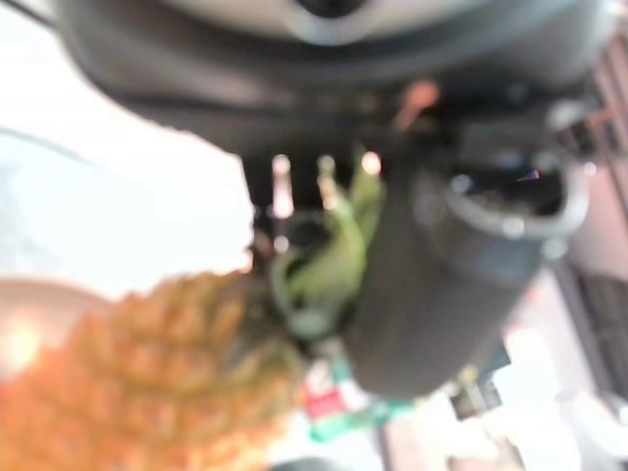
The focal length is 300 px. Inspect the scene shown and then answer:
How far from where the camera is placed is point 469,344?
0.063 meters

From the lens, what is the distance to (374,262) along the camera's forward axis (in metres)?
0.067

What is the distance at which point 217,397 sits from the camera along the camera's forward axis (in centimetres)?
9.5

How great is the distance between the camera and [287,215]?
10.4 cm

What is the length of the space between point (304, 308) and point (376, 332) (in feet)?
0.096

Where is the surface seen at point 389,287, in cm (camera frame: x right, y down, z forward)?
(1.3, 0.8, 6.4)

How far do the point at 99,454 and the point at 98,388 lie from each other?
20 millimetres

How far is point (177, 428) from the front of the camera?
90 millimetres

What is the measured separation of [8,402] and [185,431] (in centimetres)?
5.7

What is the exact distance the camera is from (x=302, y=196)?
0.101m

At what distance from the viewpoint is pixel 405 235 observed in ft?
0.184

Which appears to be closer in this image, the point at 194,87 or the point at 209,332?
the point at 194,87

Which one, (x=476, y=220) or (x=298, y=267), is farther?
(x=298, y=267)

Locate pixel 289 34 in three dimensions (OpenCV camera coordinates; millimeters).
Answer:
(-5, -31, 43)

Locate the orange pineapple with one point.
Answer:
(127, 384)

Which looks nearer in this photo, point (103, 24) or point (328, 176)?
point (103, 24)

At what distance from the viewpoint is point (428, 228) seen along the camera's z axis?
0.051m

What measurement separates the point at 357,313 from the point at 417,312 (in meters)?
0.021
